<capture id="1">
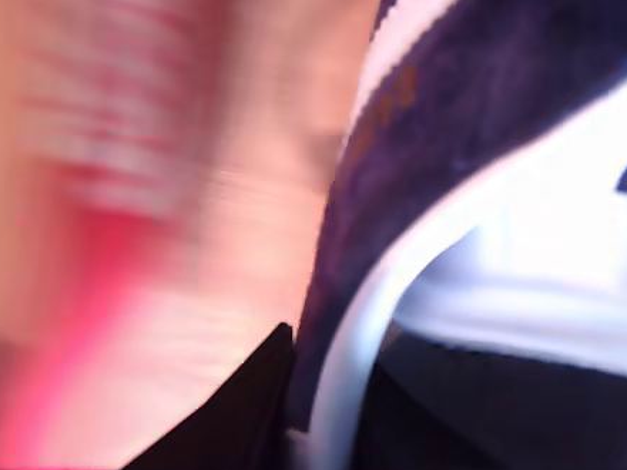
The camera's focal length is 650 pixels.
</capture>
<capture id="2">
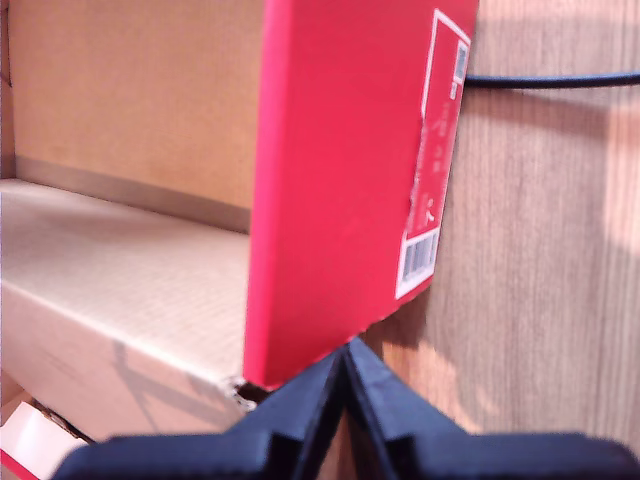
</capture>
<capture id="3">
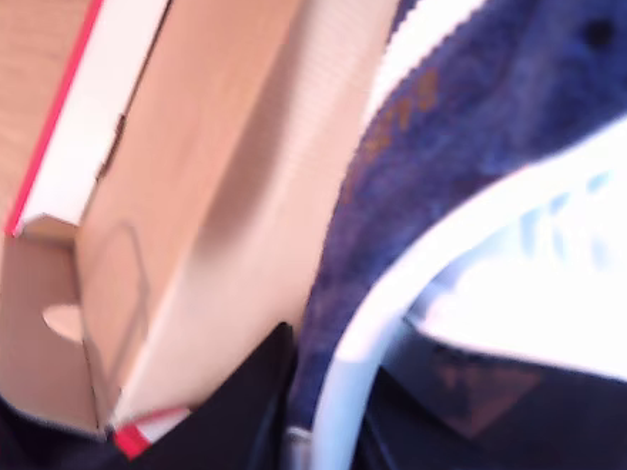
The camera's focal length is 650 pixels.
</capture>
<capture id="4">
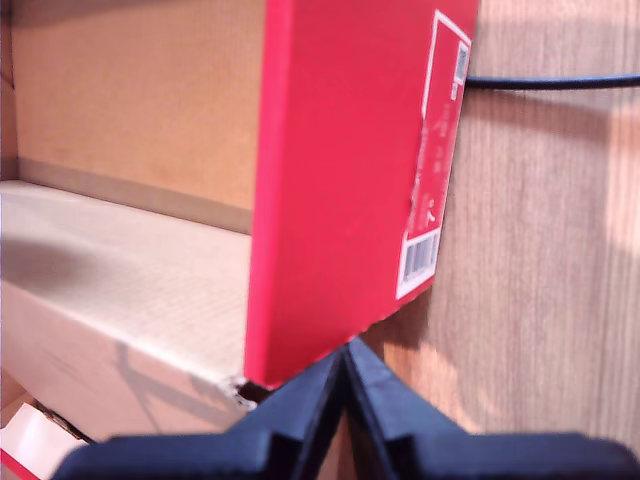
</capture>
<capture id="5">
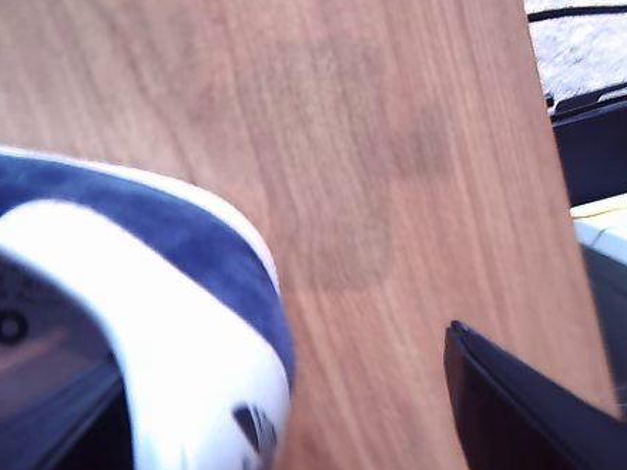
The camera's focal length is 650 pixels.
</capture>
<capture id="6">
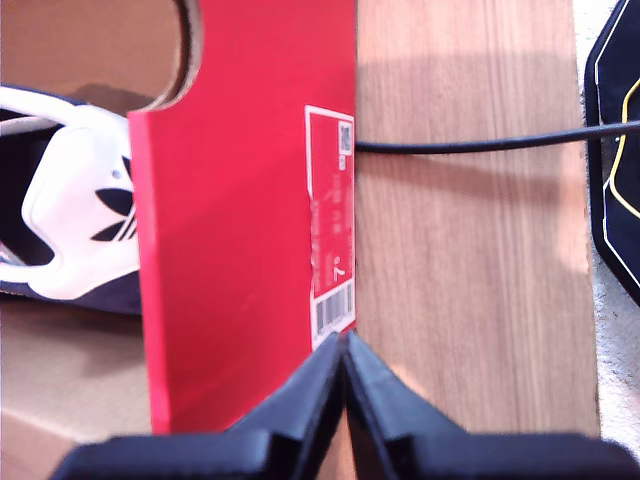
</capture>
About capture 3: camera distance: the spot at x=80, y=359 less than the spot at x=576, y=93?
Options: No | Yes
No
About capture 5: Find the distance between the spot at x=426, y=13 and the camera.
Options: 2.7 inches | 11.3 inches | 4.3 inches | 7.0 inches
7.0 inches
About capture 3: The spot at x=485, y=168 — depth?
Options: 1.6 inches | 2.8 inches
2.8 inches
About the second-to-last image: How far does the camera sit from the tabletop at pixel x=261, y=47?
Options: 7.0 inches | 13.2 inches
7.0 inches
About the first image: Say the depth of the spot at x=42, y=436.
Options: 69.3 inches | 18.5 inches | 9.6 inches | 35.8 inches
9.6 inches
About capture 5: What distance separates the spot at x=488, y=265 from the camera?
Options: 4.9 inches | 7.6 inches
7.6 inches
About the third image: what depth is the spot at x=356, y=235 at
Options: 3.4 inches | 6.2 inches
3.4 inches
